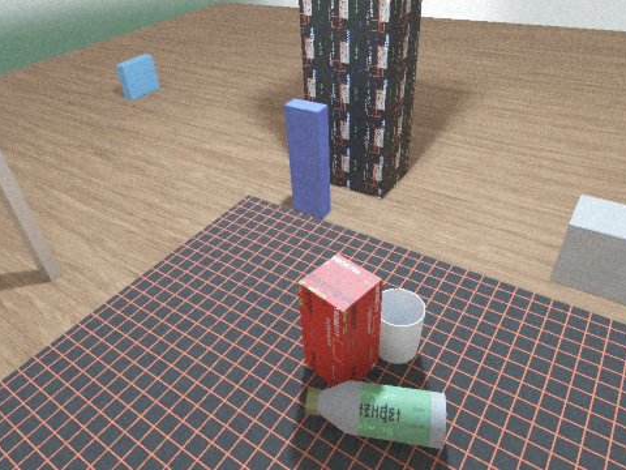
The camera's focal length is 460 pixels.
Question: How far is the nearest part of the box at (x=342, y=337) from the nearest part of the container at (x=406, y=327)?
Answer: 6 mm

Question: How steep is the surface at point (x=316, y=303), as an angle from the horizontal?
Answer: 89 deg

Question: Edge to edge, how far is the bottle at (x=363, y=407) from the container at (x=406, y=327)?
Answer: 59 mm

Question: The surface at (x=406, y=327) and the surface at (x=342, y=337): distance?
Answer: 96 mm

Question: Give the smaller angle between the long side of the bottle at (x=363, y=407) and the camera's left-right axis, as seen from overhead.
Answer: 10 deg

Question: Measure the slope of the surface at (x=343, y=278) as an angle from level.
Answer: 0 deg

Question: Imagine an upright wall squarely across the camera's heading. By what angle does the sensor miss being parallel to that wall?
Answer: 38 deg

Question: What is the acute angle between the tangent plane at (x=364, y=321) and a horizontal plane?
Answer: 90 deg

